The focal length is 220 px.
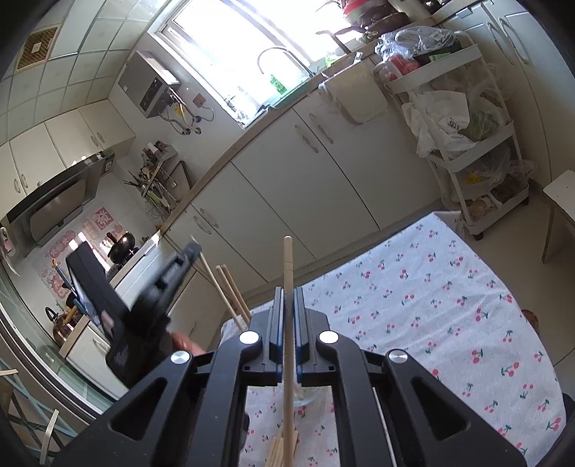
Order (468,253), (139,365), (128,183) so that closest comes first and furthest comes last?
(139,365) < (468,253) < (128,183)

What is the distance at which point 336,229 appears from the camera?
3.401 feet

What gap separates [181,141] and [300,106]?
1169mm

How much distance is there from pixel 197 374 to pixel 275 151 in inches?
35.89

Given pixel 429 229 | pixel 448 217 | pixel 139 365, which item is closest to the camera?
pixel 139 365

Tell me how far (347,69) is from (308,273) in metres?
1.026

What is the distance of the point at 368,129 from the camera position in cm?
72.3

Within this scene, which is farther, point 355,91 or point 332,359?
point 355,91

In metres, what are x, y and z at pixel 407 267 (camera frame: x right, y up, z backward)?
(0.164, -0.037, -0.275)

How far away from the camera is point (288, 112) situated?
759 mm

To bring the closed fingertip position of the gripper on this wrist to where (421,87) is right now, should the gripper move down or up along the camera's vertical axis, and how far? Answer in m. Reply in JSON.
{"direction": "up", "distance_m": 0.486}

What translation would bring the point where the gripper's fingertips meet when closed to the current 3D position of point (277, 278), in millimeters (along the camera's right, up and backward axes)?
(-71, -191, -1194)

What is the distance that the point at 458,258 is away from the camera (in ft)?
0.710

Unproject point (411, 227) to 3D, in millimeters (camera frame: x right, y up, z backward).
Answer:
(197, 21, -319)

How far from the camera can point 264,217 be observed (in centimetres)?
108.2

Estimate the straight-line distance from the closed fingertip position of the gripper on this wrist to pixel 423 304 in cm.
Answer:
18.3

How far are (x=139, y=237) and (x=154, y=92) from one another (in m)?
1.222

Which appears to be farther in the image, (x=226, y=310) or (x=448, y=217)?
(x=226, y=310)

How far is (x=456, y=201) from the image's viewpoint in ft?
2.112

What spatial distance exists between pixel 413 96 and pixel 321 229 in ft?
2.371

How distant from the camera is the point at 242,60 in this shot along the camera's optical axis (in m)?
1.122

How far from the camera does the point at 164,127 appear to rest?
139.6 cm

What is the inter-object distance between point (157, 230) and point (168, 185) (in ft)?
1.560

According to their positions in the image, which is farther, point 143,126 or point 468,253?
point 143,126

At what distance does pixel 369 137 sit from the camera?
0.742 m

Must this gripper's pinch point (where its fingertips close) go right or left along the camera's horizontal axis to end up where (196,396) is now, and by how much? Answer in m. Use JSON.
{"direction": "left", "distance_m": 0.034}

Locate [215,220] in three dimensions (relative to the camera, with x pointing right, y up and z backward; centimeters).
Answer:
(-39.7, 10.9, -115.3)
